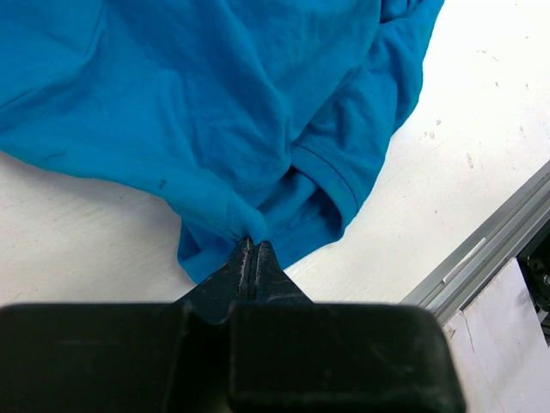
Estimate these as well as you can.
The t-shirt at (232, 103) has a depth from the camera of 182 millimeters.
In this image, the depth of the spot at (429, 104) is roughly 299 millimeters.
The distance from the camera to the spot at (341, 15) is 180 millimeters.
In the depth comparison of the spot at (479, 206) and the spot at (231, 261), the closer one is the spot at (231, 261).
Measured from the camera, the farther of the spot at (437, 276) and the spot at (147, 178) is the spot at (437, 276).
